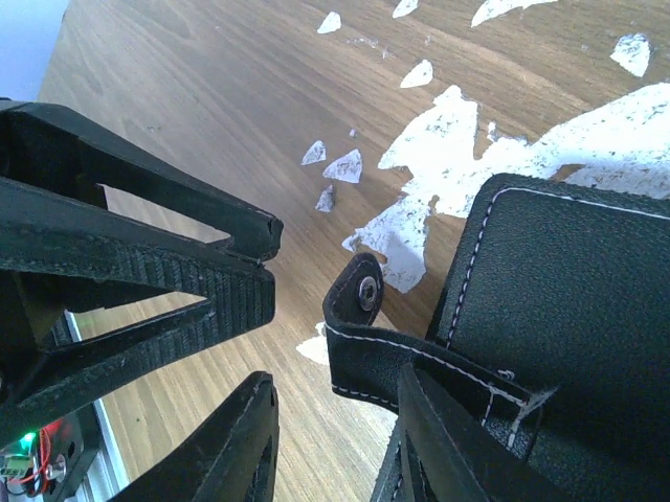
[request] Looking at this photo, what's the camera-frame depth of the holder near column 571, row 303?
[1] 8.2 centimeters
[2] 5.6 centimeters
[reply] [1]
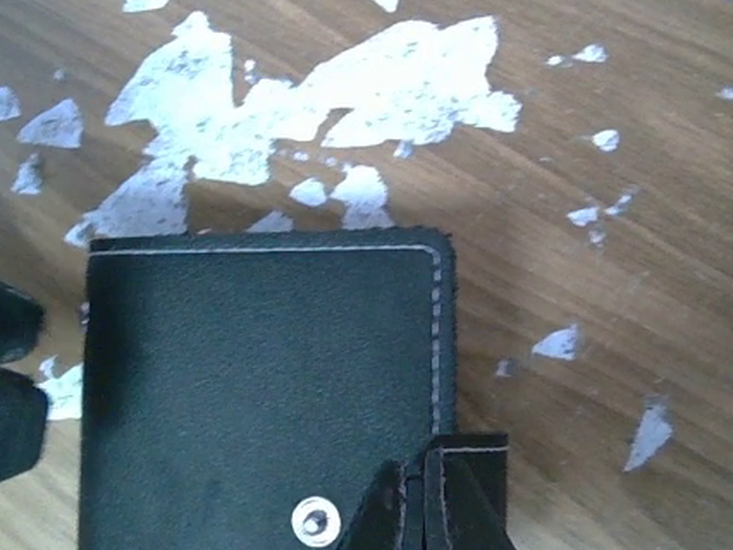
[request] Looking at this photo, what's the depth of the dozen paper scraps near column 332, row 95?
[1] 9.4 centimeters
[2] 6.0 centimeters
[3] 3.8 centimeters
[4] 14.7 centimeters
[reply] [4]
